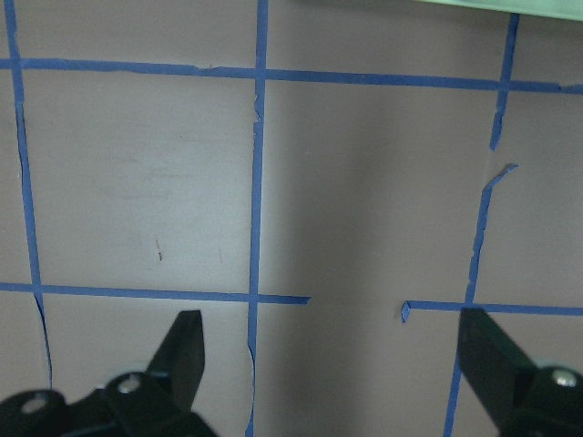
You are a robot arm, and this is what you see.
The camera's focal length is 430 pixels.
**Question:** Is the spot at pixel [536, 273] less than 30 in away from where the picture was taken?
**Answer:** Yes

**Question:** What margin of depth does the spot at pixel [78, 302] have over the spot at pixel [73, 406]?
**Answer:** 14.7 in

**Question:** As seen in the photo, which lies farther from the camera: the spot at pixel [558, 86] or the spot at pixel [547, 336]?
**Answer:** The spot at pixel [547, 336]

**Question:** Please report the distance between the lens and the spot at pixel [258, 199].
**Answer:** 17.5 in

